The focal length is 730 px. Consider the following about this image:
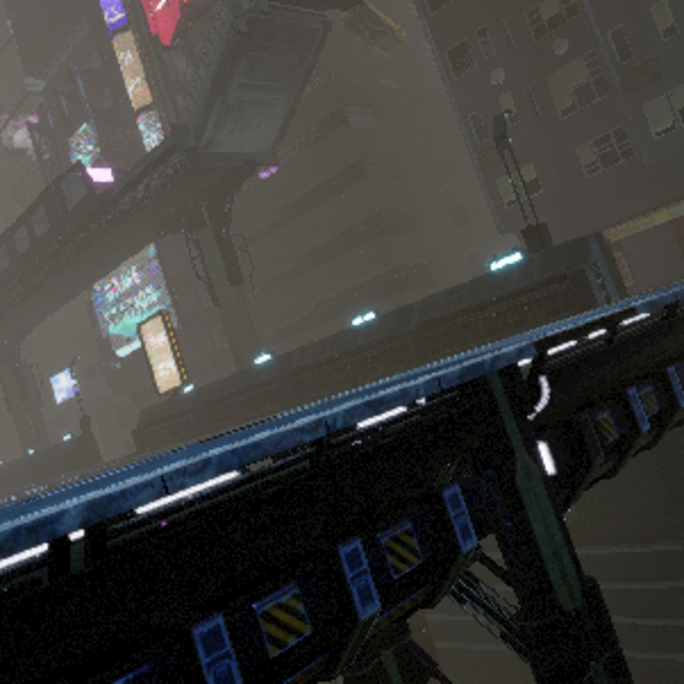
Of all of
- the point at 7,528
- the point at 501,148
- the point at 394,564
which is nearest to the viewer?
the point at 7,528

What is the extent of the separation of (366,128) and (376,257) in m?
7.17

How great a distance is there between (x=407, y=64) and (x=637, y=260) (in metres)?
22.7

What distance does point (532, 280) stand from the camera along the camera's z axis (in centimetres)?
2127

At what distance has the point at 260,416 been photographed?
29.3m

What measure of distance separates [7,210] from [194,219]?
46451 millimetres

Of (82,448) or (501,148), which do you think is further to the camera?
(82,448)

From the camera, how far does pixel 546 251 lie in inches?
843

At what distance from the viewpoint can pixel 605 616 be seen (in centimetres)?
755

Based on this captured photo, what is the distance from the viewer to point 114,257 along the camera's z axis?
133 ft

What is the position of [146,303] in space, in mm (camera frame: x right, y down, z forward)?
(-14071, -2785, 50100)

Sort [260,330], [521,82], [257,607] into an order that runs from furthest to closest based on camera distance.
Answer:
[260,330] → [521,82] → [257,607]

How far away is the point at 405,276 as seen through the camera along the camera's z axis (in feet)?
126

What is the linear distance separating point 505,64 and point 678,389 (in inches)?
925

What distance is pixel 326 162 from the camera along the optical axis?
125 feet

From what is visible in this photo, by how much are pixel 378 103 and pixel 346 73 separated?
290 centimetres

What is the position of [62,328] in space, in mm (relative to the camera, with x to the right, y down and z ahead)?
(-27587, -1387, 67938)

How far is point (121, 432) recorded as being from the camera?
2518 inches

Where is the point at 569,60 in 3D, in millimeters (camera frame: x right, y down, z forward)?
(8726, -11216, 30462)

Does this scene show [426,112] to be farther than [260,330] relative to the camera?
Yes

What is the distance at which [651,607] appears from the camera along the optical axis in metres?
20.3

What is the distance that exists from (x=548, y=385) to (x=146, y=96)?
5187cm

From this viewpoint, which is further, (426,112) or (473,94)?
(426,112)
